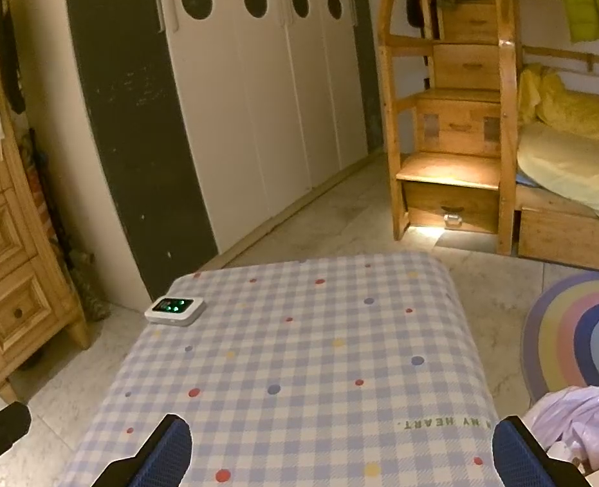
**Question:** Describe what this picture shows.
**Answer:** A bedroom with a checkered, dotted cover in the foreground holding a small white device with a lit display, with pale wardrobe doors, wooden steps and a wooden bed with yellow bedding behind it.

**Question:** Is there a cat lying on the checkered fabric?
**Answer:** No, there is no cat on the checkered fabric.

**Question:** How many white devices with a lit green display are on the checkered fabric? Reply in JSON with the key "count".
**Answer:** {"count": 1}

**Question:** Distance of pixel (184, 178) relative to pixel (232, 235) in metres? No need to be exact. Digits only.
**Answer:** 0.4

